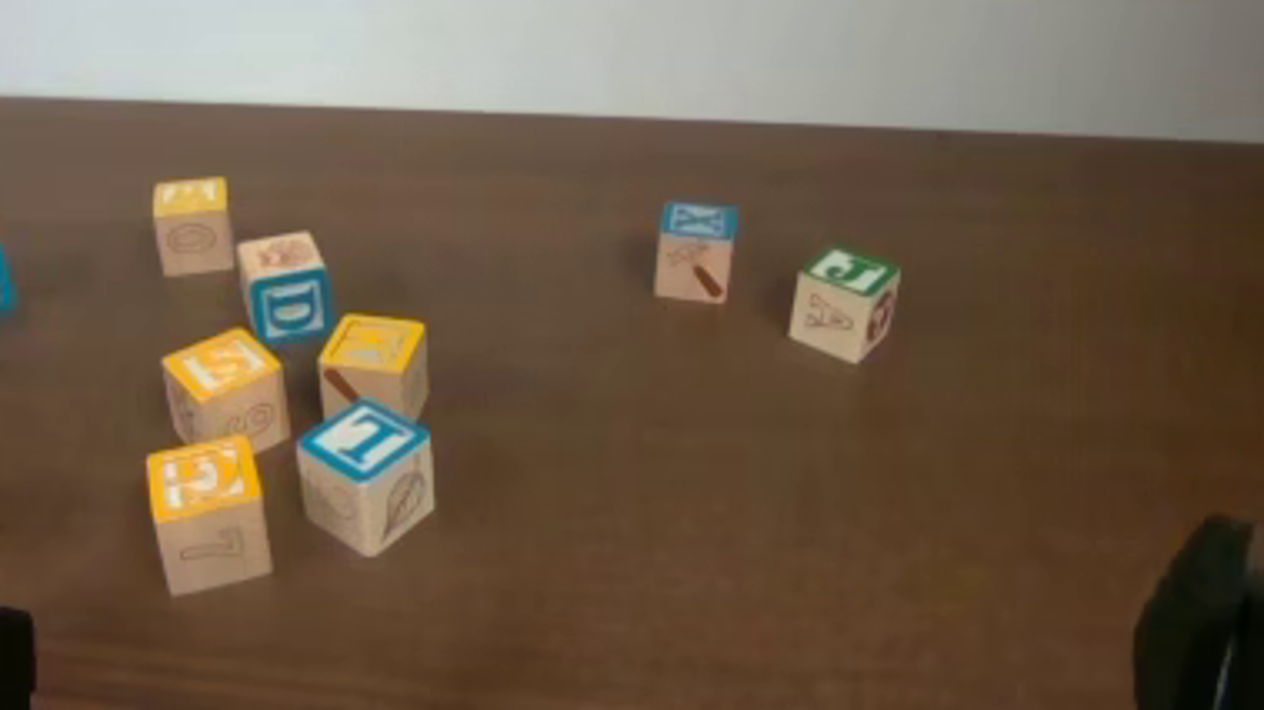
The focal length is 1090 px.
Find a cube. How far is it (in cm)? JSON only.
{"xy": [208, 491], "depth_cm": 31.0}
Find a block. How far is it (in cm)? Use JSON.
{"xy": [371, 448], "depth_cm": 32.6}
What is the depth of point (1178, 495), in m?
0.357
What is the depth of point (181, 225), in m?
0.458
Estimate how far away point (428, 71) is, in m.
0.622
